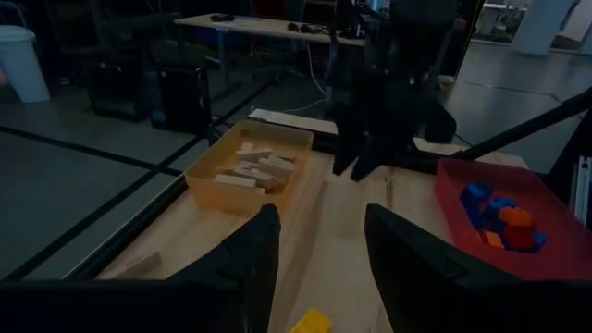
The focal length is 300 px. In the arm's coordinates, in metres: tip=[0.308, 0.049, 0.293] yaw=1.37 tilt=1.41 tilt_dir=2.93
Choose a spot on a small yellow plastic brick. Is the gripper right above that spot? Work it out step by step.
Small yellow plastic brick: pixel (313, 319)
Going straight down, the gripper lands: below the image
Offset right in the image ≈ 0.028 m
Offset up in the image ≈ 0.141 m
Image right, in the arm's axes = (cos(yaw), sin(yaw)) = (cos(1.37), sin(1.37)) = (0.199, 0.980)
Image up, in the arm's axes = (-sin(yaw), cos(yaw)) = (-0.980, 0.199)
Move = offset right × image right + offset up × image up = 0.028 × (0.199, 0.980) + 0.141 × (-0.980, 0.199) = (-0.133, 0.055) m
Target = tip + move = (0.308, 0.049) + (-0.133, 0.055) = (0.175, 0.104) m
Distance to move = √((-0.133)² + 0.055²) = 0.144 m
Lined up (within 0.02 m)? 0.144 ≥ 0.02, so no
